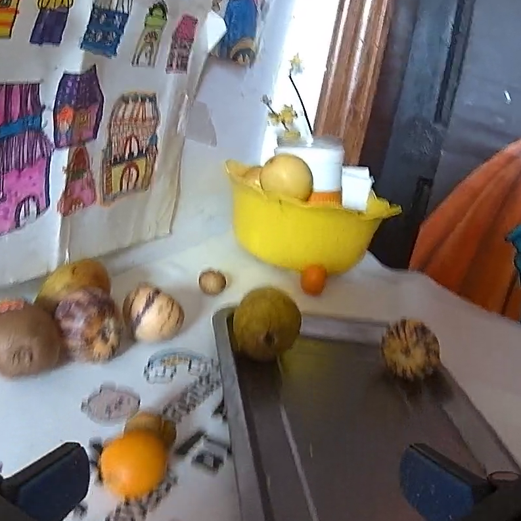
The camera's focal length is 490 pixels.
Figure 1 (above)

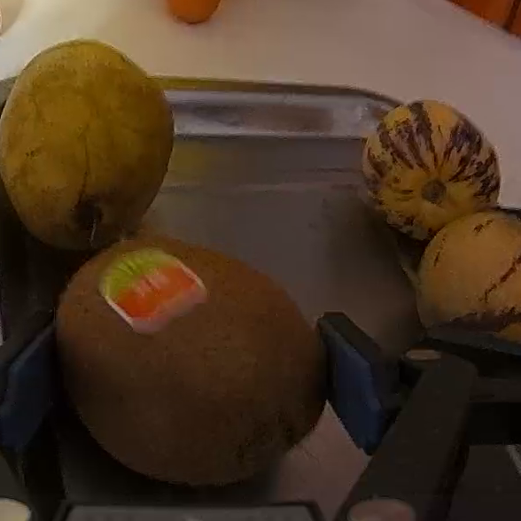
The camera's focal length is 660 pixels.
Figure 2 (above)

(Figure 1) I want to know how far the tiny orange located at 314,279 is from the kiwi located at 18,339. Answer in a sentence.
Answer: distance from the tiny orange located at 314,279 to the kiwi located at 18,339 is roughly 13.0 in
